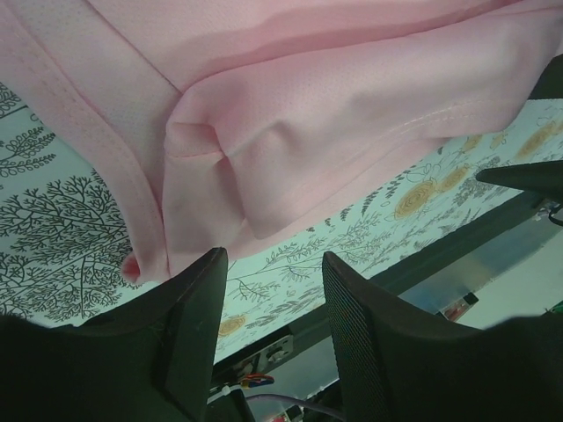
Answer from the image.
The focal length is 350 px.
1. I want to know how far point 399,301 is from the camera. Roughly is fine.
9 cm or so.
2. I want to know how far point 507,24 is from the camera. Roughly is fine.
13 cm or so.
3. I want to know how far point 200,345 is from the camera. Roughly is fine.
10 cm or so.
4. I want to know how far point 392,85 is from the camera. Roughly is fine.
12 cm or so.
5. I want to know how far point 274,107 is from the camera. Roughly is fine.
10 cm or so.
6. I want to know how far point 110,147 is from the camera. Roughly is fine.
11 cm or so.
